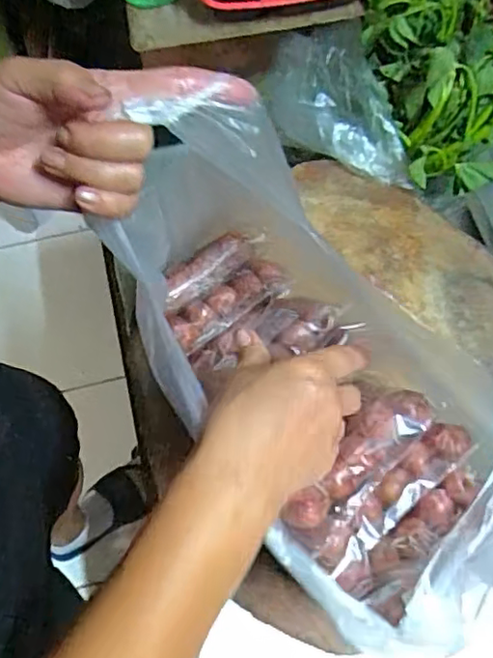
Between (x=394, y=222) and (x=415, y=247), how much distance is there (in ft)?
0.116

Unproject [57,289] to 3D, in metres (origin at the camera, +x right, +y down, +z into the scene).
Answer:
(-0.458, -0.096, 1.421)

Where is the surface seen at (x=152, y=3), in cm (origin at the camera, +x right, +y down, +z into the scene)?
(-11.1, -38.7, 67.3)

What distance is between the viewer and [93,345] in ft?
4.751

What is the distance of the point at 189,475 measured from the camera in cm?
33.1

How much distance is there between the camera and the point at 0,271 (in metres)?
1.412

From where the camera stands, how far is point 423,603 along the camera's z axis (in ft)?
1.194

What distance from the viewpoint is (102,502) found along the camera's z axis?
1.222 m

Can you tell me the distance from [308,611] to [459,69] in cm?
52.3

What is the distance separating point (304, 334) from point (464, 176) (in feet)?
1.048

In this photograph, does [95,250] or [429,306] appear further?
[95,250]

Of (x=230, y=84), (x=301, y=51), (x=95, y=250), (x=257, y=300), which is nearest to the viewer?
(x=230, y=84)

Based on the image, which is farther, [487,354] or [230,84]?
[487,354]

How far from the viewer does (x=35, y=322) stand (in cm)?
144.0

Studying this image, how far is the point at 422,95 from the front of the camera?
0.619 m

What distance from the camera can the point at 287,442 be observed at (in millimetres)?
345

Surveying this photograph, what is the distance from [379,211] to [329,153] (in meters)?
0.087

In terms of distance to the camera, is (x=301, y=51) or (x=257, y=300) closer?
(x=257, y=300)

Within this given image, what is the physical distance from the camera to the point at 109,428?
1.274m

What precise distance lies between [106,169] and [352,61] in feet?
1.509

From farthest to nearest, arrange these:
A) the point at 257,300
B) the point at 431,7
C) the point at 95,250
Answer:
the point at 95,250
the point at 431,7
the point at 257,300

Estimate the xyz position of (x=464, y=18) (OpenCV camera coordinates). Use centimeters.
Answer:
(23.7, -33.7, 63.3)

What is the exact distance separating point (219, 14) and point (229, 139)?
0.420 metres
